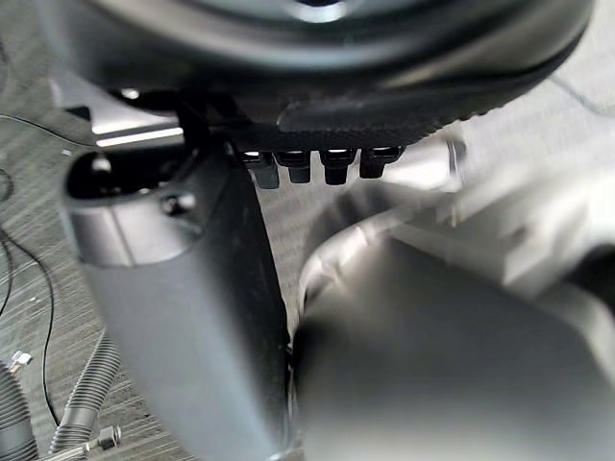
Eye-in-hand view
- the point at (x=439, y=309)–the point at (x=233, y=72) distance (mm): 89
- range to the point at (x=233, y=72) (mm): 45
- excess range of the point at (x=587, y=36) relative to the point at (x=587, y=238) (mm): 343
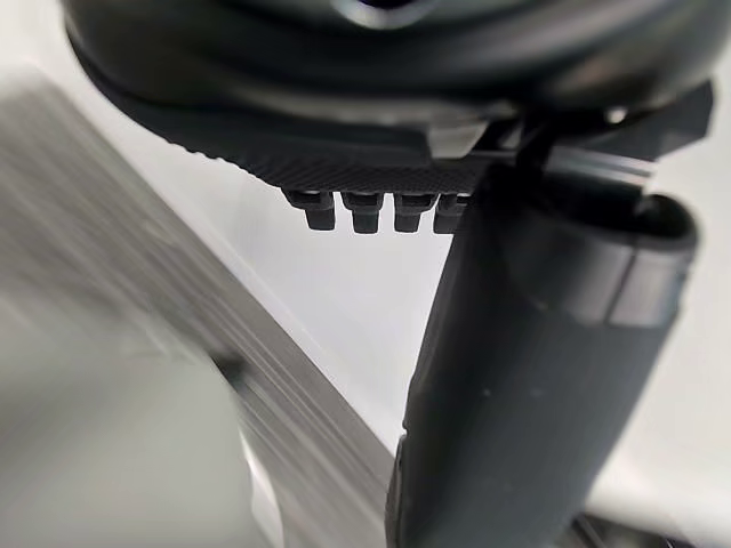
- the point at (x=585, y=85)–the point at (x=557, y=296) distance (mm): 27
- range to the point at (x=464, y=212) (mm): 64
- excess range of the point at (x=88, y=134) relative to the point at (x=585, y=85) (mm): 525
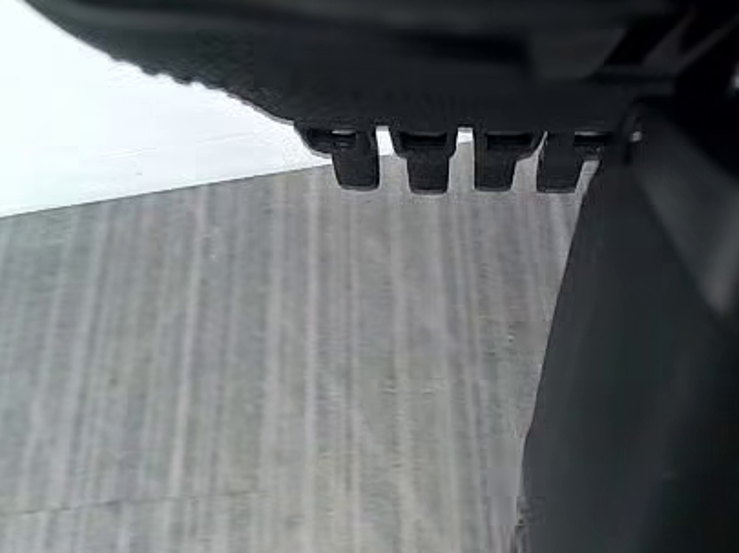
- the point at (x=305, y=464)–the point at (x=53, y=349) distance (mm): 388
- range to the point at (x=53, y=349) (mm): 782
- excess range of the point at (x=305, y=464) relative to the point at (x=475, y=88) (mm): 563
